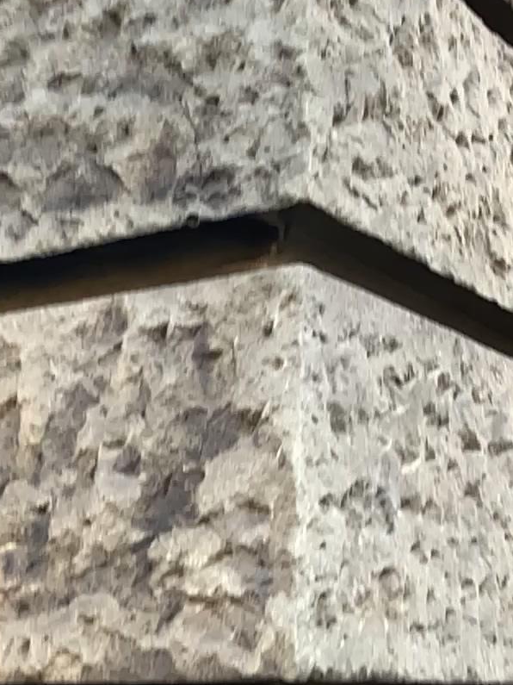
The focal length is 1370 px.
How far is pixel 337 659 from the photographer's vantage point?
150 centimetres

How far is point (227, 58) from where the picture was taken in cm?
162

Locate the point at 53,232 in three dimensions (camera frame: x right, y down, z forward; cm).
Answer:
(-25, -14, 173)

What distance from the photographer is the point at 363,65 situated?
1.68 metres

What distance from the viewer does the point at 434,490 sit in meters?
1.70

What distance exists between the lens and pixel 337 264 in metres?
1.70

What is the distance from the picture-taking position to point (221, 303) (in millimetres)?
1565

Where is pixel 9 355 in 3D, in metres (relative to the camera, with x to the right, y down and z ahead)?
(-0.31, 0.01, 1.72)

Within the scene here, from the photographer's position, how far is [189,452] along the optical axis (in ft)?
5.03

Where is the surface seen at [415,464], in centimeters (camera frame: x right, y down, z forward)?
(19, 15, 167)

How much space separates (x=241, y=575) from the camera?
146cm

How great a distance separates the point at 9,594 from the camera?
164 cm
